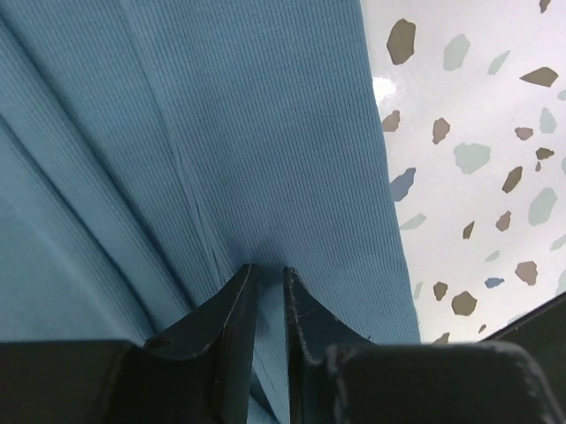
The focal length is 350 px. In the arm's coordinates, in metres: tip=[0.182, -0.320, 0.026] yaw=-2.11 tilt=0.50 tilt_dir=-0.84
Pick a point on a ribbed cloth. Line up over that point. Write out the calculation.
Ribbed cloth: pixel (187, 140)
Spot straight below the gripper: (267, 262)
Offset right in the image ≈ -0.029 m
Offset up in the image ≈ 0.055 m
Image right, in the arm's axes = (cos(yaw), sin(yaw)) = (cos(-2.11), sin(-2.11)) = (-0.513, -0.858)
Image up, in the arm's axes = (-sin(yaw), cos(yaw)) = (0.858, -0.513)
Move = offset right · image right + offset up · image up = -0.029 · (-0.513, -0.858) + 0.055 · (0.858, -0.513) = (0.062, -0.003) m
Goal = tip + move = (0.182, -0.320) + (0.062, -0.003) = (0.244, -0.323) m
Distance to move = √(0.062² + (-0.003)²) = 0.062 m
Lined up before the move (within 0.02 m)? 0.062 ≥ 0.02, so no
